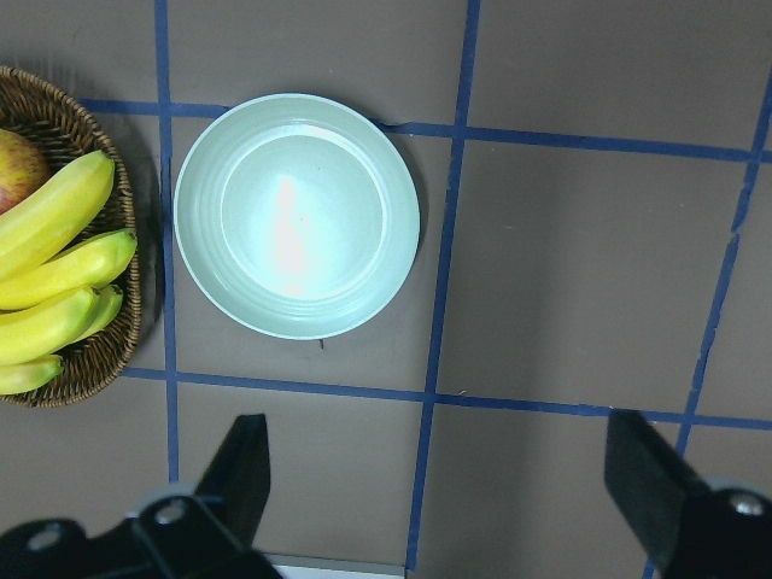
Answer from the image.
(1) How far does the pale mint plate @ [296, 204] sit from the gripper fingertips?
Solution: 33.6 centimetres
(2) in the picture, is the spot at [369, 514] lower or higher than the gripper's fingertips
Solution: lower
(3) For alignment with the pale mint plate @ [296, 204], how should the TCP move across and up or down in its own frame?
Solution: 10.0 centimetres to the left and 4.2 centimetres up
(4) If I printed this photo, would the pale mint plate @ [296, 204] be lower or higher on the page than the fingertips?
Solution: higher
